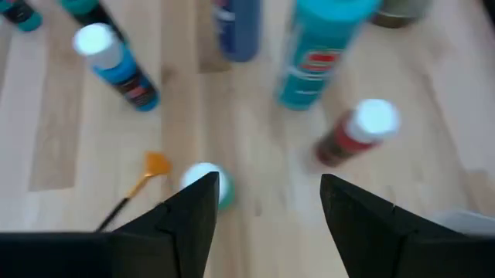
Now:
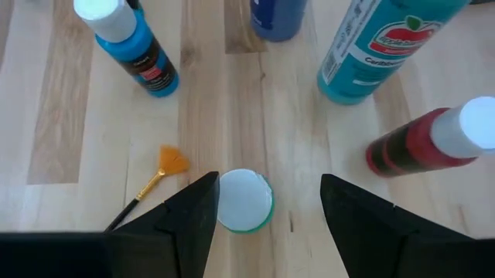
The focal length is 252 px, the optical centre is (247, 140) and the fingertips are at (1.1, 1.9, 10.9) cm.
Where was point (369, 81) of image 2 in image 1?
[310, 91]
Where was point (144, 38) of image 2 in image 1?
[129, 64]
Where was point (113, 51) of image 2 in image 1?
[106, 76]
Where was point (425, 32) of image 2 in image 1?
[334, 55]
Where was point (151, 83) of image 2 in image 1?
[136, 99]
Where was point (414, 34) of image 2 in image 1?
[327, 57]
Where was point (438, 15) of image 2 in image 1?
[337, 44]
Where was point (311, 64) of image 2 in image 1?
[269, 78]
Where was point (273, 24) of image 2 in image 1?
[236, 48]
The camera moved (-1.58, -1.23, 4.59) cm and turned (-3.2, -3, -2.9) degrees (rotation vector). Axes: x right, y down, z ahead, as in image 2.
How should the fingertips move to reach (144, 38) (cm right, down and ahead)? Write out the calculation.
Same point in image 1: (129, 64)
Lens distortion: small
Without the rotation = (129, 64) rotated by (3.2, 3, 2.9) degrees = (147, 45)
Shift in y = 45 − 38 = 7 px, too small to triangulate
Depth ≈ 16.6 cm
Right of the camera = (x − centre x) × depth / focal length = (144 − 247) × 16.6 / 252 = -6.8 cm
Down from the camera = (y − centre y) × depth / focal length = (38 − 140) × 16.6 / 252 = -6.7 cm
From the fingertips = (right, down, depth) − fingertips = (-6.8, -6.7, 16.6) − (1.1, 1.9, 10.9) = (-7.9, -8.6, 5.7) cm
Would the fingertips close on that exact spot? no
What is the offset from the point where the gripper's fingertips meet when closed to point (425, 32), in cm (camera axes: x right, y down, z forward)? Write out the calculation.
Same point in image 1: (334, 55)
Lens distortion: small
Without the rotation = (334, 55) rotated by (3.2, 3, 2.9) degrees = (356, 42)
Shift in x = 356 − 425 = -69 px
Pixels from centre = 356 − 247 = 109 px
Depth = (focal length × move right − pixels from centre × move ahead) / shift = (252 × (-1.58) − 109 × 4.59) / (-69) = (-398.16 − 500.31) / (-69) = -898.47 / (-69) = 13.0 cm
Right of the camera ≈ 9.3 cm
Down from the camera ≈ -5.7 cm
From the fingertips = (right, down, depth) − fingertips = (9.3, -5.7, 13.0) − (1.1, 1.9, 10.9) = (8.2, -7.6, 2.1) cm
Would the fingertips close on that exact spot? no
